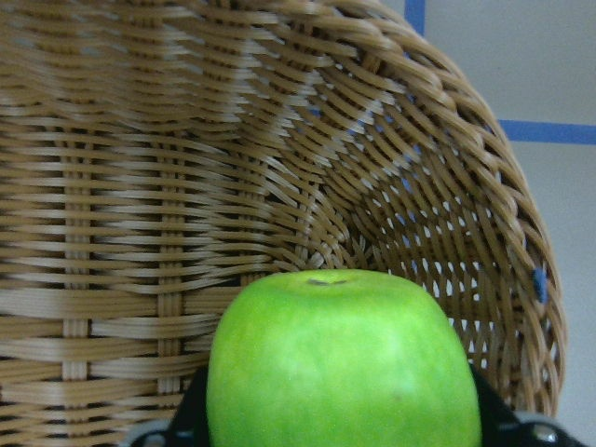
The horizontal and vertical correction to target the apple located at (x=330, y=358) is 0.4 cm left and 2.7 cm up.
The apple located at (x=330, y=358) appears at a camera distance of 11.5 cm.
